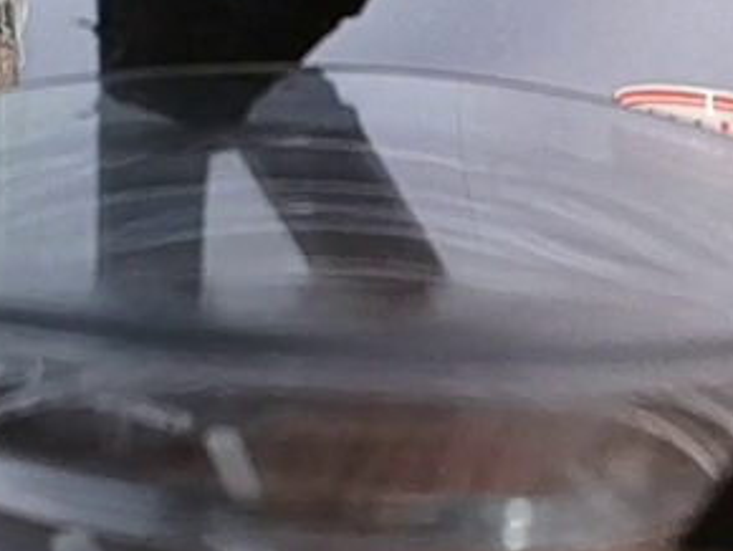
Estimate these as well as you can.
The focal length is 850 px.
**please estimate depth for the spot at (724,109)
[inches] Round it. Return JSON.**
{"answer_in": 15}

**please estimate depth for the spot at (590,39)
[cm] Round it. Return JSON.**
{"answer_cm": 54}

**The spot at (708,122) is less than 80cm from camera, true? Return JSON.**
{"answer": true}

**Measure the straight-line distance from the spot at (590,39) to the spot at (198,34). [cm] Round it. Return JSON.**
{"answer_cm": 51}

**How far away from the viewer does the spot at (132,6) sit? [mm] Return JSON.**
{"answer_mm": 73}

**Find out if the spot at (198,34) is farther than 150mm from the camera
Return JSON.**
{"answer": false}

